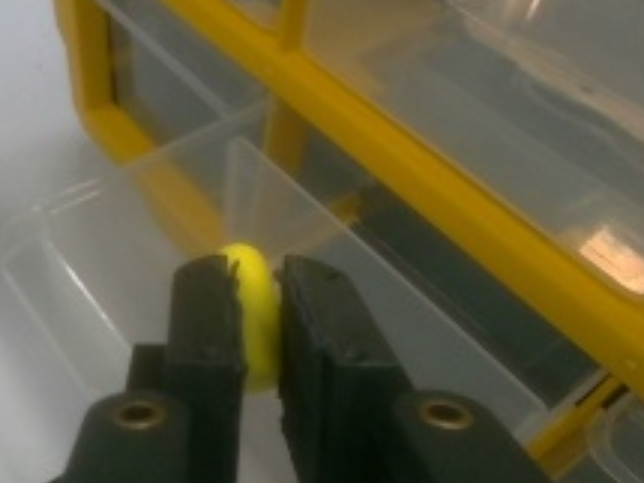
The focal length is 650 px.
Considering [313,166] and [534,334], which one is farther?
[313,166]

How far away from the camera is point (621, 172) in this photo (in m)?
0.145

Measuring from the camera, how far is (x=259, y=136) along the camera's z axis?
0.209 meters

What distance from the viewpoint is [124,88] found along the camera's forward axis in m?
0.302

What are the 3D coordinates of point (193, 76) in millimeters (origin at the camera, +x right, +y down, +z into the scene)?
(-45, -57, 223)

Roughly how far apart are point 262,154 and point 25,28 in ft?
0.915

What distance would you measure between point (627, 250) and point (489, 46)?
0.053m

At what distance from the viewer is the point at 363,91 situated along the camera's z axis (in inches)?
7.29

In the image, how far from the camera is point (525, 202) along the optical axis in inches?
6.43

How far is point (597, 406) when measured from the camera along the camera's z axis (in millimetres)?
160

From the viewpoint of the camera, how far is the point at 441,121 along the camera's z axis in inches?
6.78

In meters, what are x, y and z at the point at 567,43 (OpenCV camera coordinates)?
(0.049, -0.040, 0.146)

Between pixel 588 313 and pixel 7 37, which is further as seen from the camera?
pixel 7 37

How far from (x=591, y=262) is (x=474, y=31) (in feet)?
0.189

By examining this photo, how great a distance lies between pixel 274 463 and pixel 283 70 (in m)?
0.137

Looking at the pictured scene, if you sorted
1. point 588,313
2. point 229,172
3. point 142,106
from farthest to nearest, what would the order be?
point 142,106 → point 229,172 → point 588,313

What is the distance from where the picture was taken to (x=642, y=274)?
14.9 centimetres

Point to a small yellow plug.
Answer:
(253, 301)
